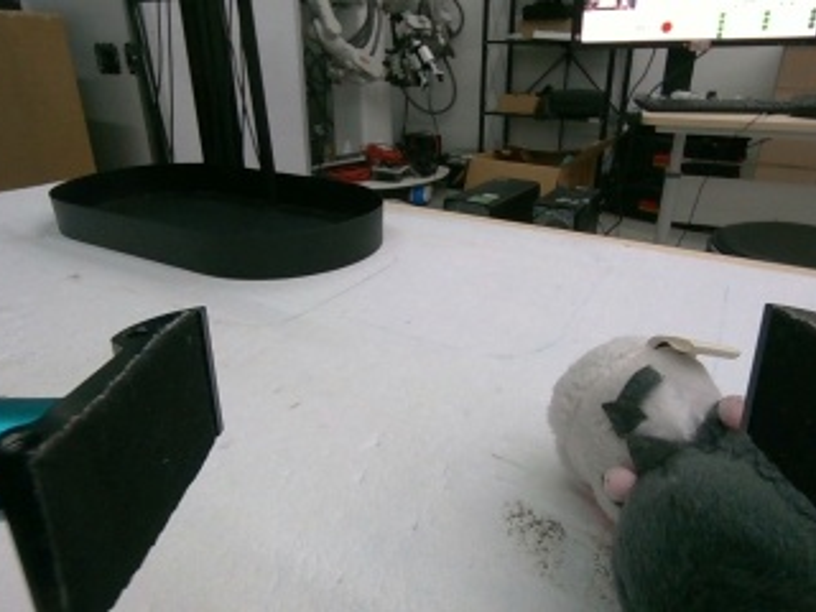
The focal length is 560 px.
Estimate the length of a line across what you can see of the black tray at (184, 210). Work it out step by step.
Physical span ≈ 25.2 cm
Edge pixels: (53, 201), (380, 240)
Span in pixels = √((380 - 53)² + (240 - 201)²) = 329 px
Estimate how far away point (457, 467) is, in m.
0.195
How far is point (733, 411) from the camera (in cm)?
13.2
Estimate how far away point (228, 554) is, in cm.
16.1
